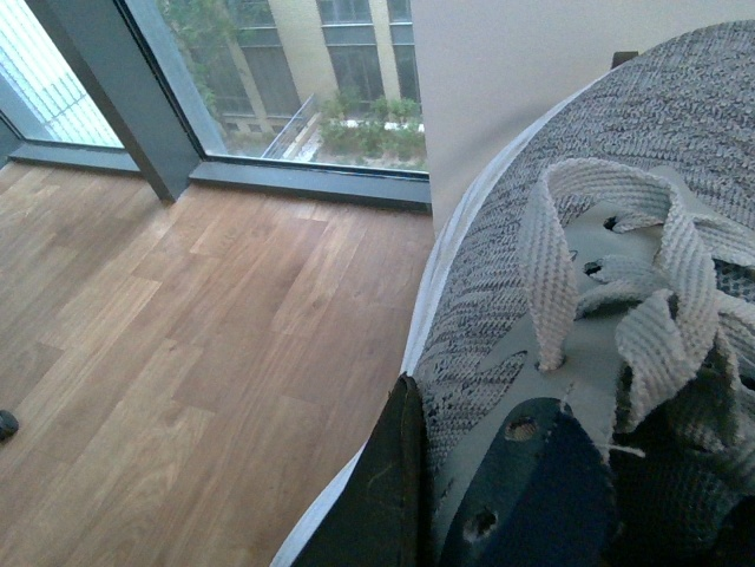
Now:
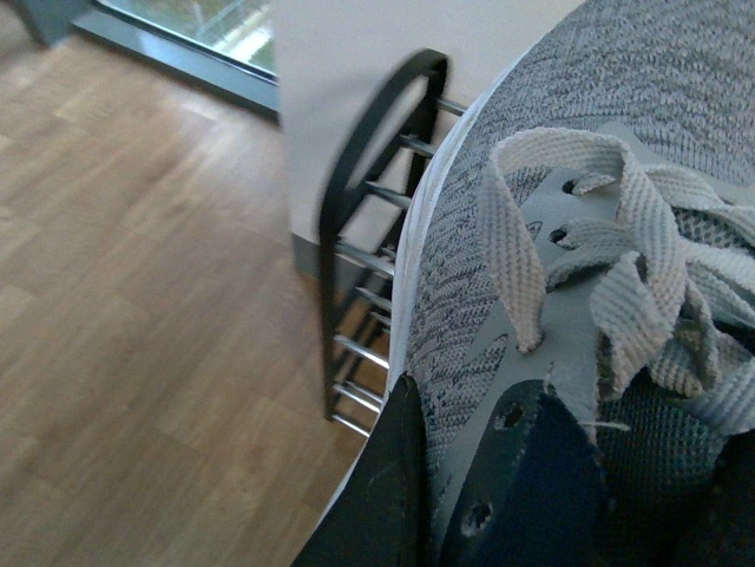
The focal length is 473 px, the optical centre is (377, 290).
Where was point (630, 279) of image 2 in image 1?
moved
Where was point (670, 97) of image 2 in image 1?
moved
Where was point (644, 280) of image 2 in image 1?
moved
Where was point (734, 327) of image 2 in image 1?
on the gripper
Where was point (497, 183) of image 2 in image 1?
moved
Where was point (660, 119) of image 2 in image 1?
moved
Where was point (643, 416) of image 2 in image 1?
on the gripper
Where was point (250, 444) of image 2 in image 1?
hidden
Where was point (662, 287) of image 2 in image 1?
moved
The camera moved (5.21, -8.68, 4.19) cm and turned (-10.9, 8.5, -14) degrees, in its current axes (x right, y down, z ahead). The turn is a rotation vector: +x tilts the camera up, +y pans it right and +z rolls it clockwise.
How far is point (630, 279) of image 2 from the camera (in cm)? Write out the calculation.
In image 1: it moved, so can't triangulate
Depth ≈ 6.8 cm
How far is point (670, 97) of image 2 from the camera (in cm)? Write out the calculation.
In image 1: it moved, so can't triangulate
Depth ≈ 11.0 cm
